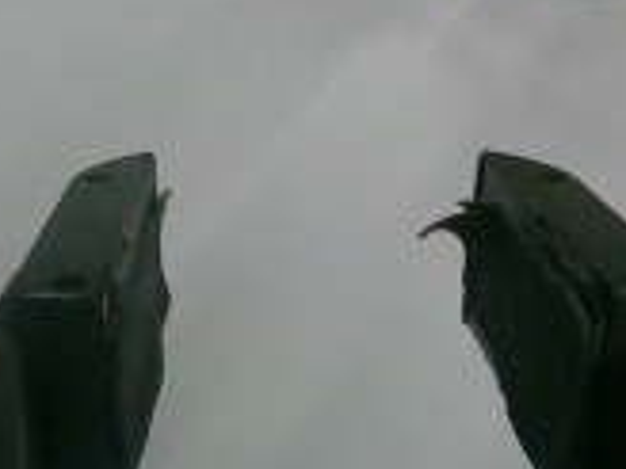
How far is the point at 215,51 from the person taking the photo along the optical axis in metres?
0.22

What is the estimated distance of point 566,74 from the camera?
0.809 feet

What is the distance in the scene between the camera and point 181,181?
197 millimetres

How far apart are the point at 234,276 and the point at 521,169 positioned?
9.9 cm

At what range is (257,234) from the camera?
0.645 feet

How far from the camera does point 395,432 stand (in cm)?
18.5

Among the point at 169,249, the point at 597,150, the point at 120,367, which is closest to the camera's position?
the point at 120,367

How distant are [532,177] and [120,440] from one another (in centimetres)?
5.7

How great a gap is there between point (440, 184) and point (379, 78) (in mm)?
35

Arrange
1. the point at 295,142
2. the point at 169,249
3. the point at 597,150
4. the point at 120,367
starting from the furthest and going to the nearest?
the point at 597,150
the point at 295,142
the point at 169,249
the point at 120,367

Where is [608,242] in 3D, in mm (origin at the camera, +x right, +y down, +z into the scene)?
(30, 1, 86)

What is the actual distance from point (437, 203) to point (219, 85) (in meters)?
0.06

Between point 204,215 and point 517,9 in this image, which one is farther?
point 517,9

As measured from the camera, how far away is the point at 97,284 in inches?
3.10

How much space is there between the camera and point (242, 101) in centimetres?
21.2

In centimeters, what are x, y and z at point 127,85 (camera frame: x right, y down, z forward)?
(-4.6, -3.7, 20.4)

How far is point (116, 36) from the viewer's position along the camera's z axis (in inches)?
8.24

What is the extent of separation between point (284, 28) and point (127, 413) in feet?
0.53

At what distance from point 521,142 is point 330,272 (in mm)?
71

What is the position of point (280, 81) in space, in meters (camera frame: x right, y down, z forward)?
(-0.009, -0.040, 0.218)

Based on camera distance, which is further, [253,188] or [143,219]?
[253,188]

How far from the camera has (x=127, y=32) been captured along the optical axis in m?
0.21
